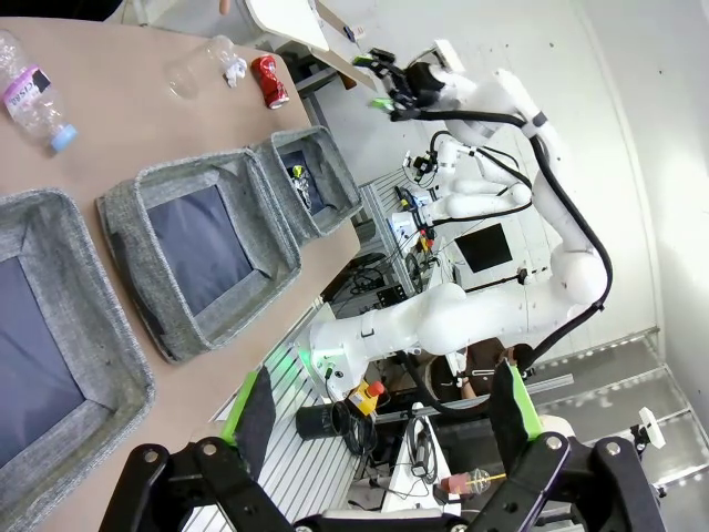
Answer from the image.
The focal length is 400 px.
Can you see whether point [242, 82] or point [194, 93] is farther from the camera? Use a full sentence. -> Seen from the camera, of point [242, 82] and point [194, 93] the further one is point [242, 82].
Less than 4 m between the lens and point [413, 225]? (Y/N) -> Y
Along the viewing direction, how far away is point [668, 95]? A rough figure will do. Use a full sentence. -> From the viewpoint of this photo, point [668, 95] is 1.8 m away.
How far off is point [443, 218] from whoever took this picture? A rough figure will do. Tell me briefly. -> The image puts point [443, 218] at a depth of 2.1 m.
